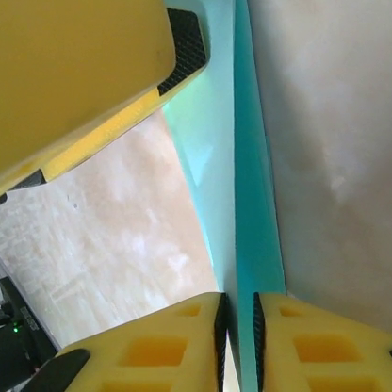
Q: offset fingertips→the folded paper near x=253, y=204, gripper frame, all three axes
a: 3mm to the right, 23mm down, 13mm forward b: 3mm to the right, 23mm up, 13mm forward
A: b
